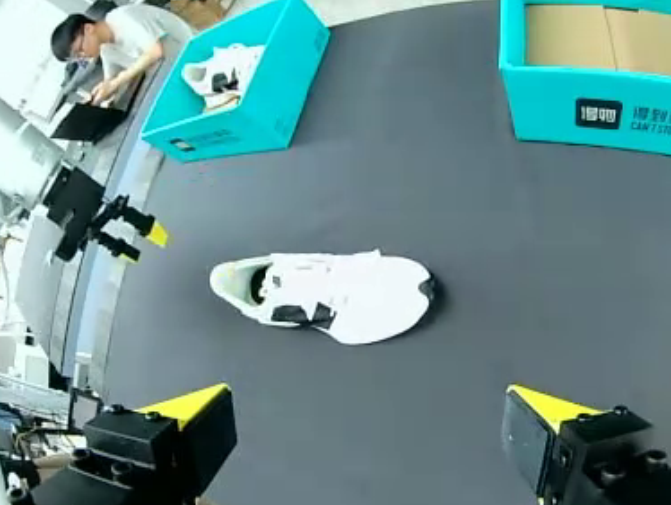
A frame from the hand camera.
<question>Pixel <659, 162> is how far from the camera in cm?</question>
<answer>33.2cm</answer>
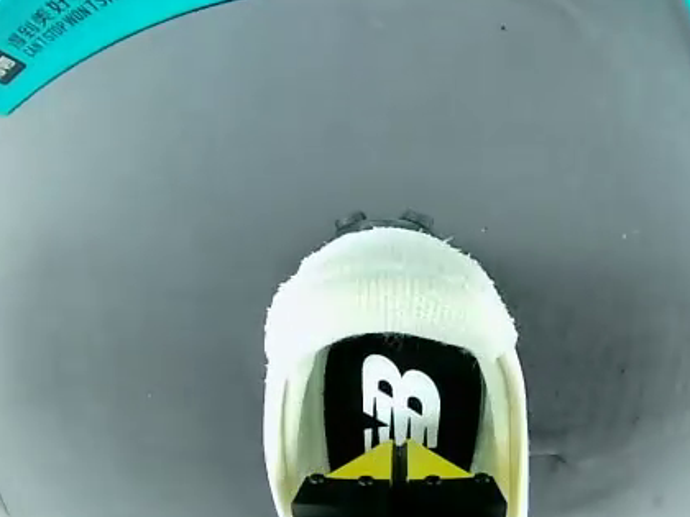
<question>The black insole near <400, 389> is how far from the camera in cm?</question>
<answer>11.0cm</answer>
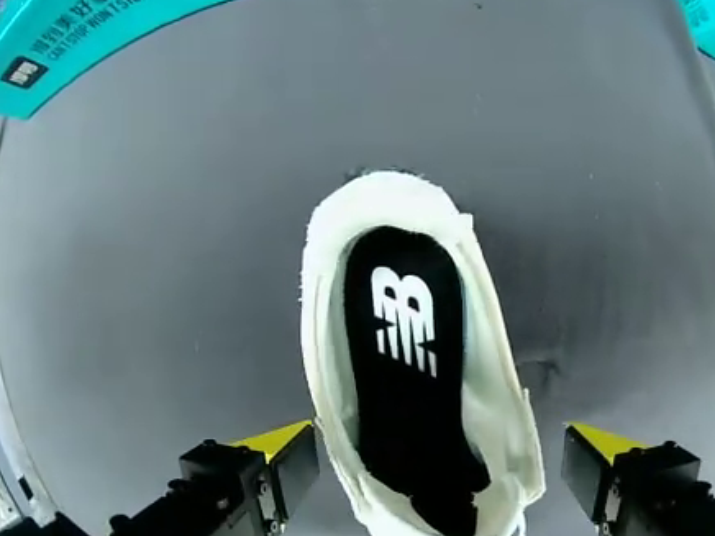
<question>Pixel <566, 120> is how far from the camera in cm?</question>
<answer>18.8cm</answer>
